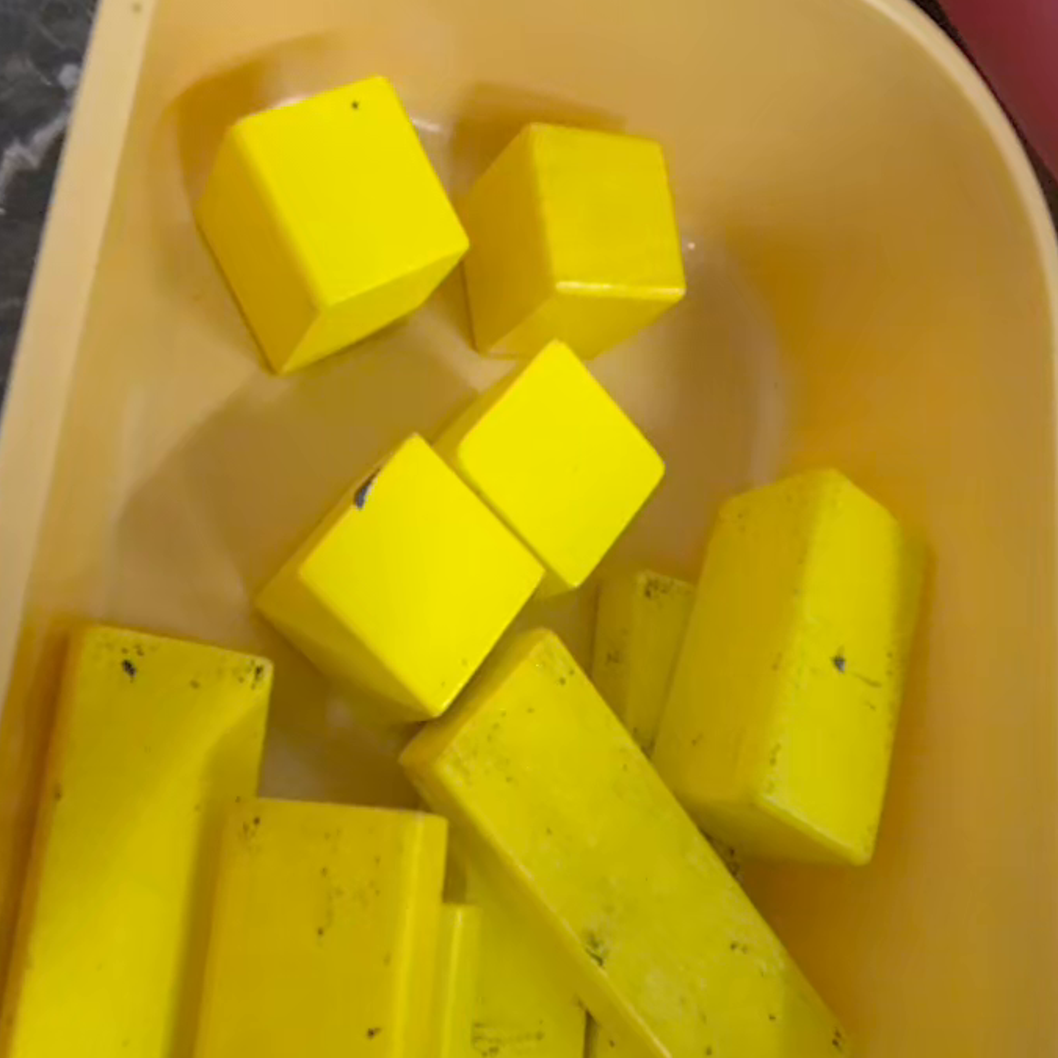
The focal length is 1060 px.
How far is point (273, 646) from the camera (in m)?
0.18
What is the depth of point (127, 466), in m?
0.17
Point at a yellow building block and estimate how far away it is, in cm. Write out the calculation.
Pixel: (408, 582)
Opposite edges: (327, 674), (486, 507)
Size in the image = sqrt((486 - 327)**2 + (674 - 507)**2) = 231 px
Physical size ~ 3.5 cm
Distance from the camera = focal length * physical size / size in the image = 1060 * 3.5 / 231 = 16.1 cm
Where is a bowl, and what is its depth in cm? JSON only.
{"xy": [952, 179], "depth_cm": 19.3}
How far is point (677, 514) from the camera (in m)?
0.22
